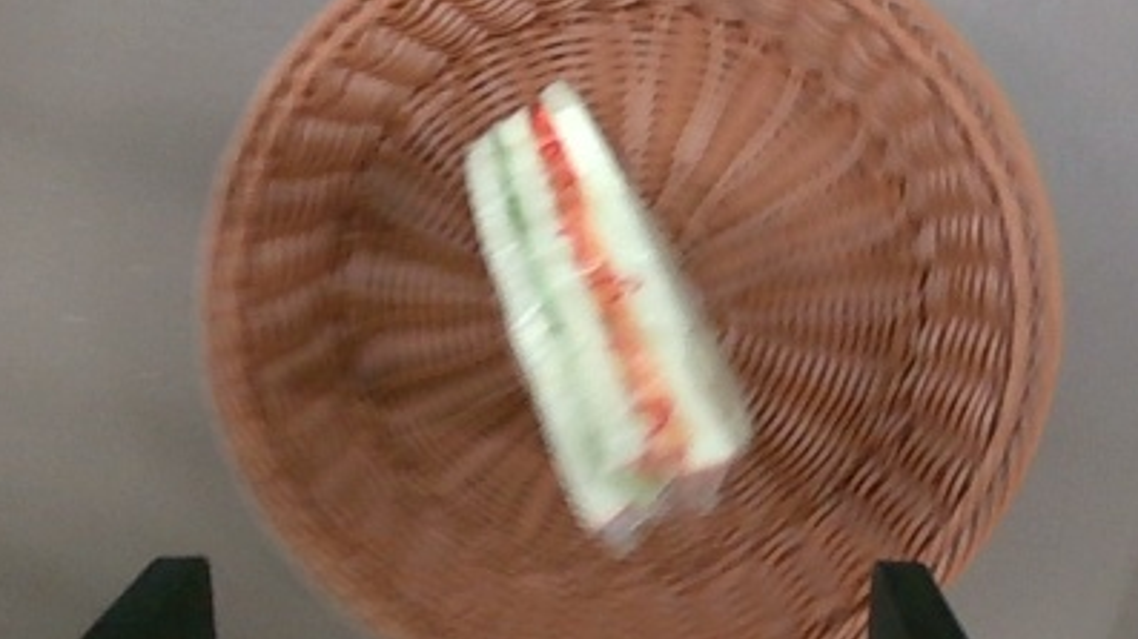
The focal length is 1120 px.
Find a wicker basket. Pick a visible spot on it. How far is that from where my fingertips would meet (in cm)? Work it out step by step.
Where the fingertips would meet: at (550, 577), depth ≈ 16.3 cm
Wicker basket: at (832, 164), depth ≈ 40.9 cm
Ahead = object depth - fingertip depth = 40.9 - 16.3 = 24.6 cm
Right of the fingertips ≈ 8.6 cm
Down from the fingertips ≈ -7.3 cm
Distance = √(ahead² + right² + down²) = √(24.6² + 8.6² + (-7.3)²) = 27.1 cm
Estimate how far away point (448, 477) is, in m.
0.437
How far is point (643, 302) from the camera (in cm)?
33.4
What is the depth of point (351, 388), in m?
0.431
